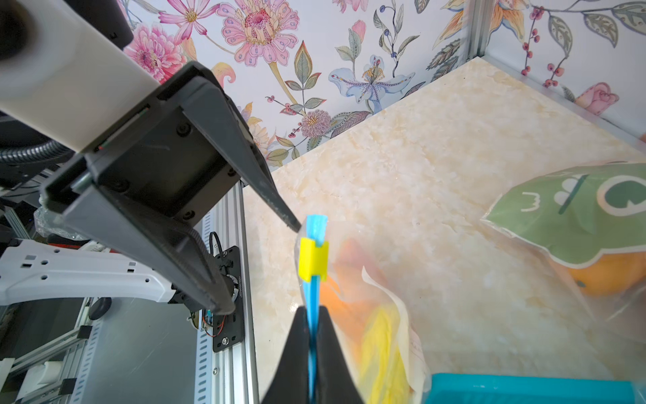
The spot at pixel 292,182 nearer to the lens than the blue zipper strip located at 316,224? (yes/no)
No.
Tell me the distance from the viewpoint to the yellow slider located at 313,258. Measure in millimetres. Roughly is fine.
91 millimeters.
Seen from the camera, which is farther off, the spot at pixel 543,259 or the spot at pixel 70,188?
The spot at pixel 543,259.
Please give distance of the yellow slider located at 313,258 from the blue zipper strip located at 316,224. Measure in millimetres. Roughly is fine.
13 millimeters.
